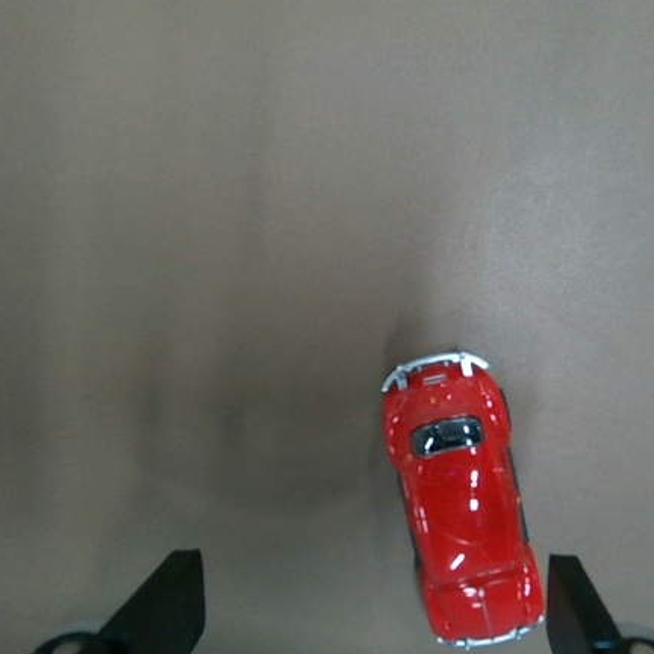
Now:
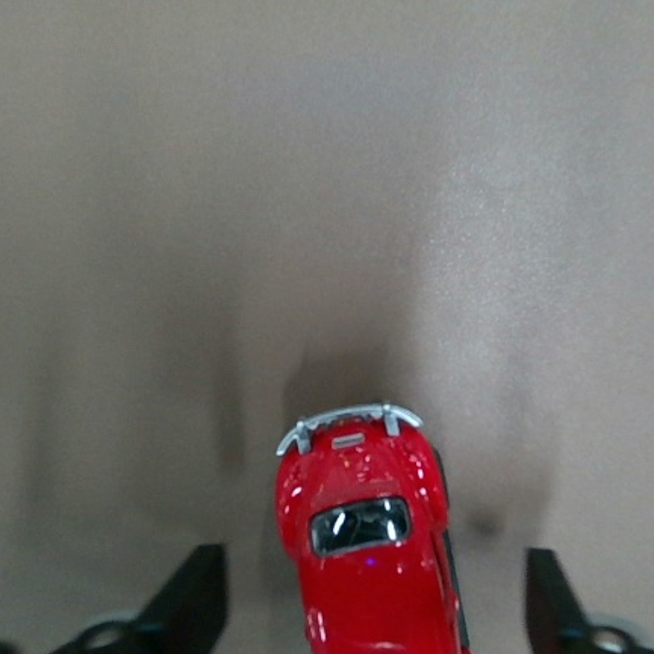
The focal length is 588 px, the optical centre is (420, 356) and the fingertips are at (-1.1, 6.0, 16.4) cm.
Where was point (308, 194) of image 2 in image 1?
[398, 199]
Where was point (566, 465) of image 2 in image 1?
[602, 399]
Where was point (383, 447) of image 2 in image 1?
[461, 384]
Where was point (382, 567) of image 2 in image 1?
[463, 467]
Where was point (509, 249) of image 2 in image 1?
[553, 233]
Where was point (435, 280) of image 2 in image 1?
[496, 259]
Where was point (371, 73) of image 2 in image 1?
[444, 105]
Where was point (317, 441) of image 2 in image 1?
[411, 380]
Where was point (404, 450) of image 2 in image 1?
[477, 386]
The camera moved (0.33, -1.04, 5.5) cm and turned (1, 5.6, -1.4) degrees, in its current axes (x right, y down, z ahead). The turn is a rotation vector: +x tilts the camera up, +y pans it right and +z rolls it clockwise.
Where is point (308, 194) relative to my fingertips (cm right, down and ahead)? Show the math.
Match in image 1: (398, 199)
Lens distortion: small
Corrected for the turn = (398, 199) rotated by (-1, -5.6, 1.4) degrees = (344, 208)
Disparity in x = 344 − 308 = 36 px
Pixels from centre = 344 − 420 = -76 px
Depth = (focal length × move right − pixels from centre × move ahead) / disparity = (588 × 0.33 − (-76) × 5.5) / 36 = (194.04 − (-418)) / 36 = 612.04 / 36 = 17.0 cm
Right of the camera = (x − centre x) × depth / focal length = (308 − 420) × 17.0 / 588 = -3.2 cm
Down from the camera = (y − centre y) × depth / focal length = (194 − 356) × 17.0 / 588 = -4.7 cm
From the fingertips = (right, down, depth) − fingertips = (-3.2, -4.7, 17.0) − (-1.1, 6.0, 16.4) = (-2.1, -10.7, 0.6) cm
Is that point where the fingertips would close? no
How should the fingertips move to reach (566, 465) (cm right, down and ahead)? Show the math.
Match in image 1: (602, 399)
Lens distortion: small
Corrected for the turn = (602, 399) rotated by (-1, -5.6, 1.4) degrees = (540, 412)
Disparity in y = 412 − 465 = -53 px
Pixels from centre = 412 − 356 = 56 px
Depth = (focal length × move down − pixels from centre × move ahead) / disparity = (588 × (-1.04) − 56 × 5.5) / (-53) = (-611.52 − 308) / (-53) = -919.52 / (-53) = 17.3 cm
Right of the camera = (x − centre x) × depth / focal length = (566 − 420) × 17.3 / 588 = 4.3 cm
Down from the camera = (y − centre y) × depth / focal length = (465 − 356) × 17.3 / 588 = 3.2 cm
From the fingertips = (right, down, depth) − fingertips = (4.3, 3.2, 17.3) − (-1.1, 6.0, 16.4) = (5.4, -2.8, 0.9) cm
Is that point where the fingertips would close? no
